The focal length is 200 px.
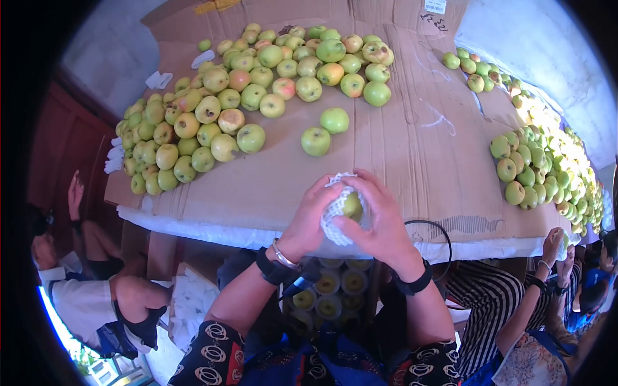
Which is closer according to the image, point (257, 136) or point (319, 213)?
point (319, 213)

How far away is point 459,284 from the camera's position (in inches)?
18.67

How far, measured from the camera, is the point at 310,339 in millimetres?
375

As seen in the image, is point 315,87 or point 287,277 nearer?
point 287,277

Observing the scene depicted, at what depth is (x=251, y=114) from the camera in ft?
1.391

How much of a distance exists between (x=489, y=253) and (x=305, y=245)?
438mm

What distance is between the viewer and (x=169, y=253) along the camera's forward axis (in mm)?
608

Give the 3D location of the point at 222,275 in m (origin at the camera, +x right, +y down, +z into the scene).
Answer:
(-0.198, 0.143, 0.315)

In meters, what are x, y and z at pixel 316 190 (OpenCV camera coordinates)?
(-0.016, -0.012, 0.276)

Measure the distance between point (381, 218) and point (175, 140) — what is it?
0.482 meters

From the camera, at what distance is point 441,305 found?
0.244 meters

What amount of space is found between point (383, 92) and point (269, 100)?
25.4 cm

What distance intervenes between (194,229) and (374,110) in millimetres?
504

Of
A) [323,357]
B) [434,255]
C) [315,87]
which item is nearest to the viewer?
[323,357]

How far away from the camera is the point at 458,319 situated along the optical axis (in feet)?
2.102

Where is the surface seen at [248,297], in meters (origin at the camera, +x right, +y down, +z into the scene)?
(-0.117, 0.145, 0.249)

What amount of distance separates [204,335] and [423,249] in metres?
0.426

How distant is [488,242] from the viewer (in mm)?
349

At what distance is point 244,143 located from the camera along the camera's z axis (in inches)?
14.34

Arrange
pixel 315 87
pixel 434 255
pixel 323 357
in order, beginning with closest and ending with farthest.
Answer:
pixel 323 357, pixel 434 255, pixel 315 87

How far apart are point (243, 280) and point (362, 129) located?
1.243ft

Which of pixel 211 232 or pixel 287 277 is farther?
pixel 211 232

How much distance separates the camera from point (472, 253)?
34.8 centimetres
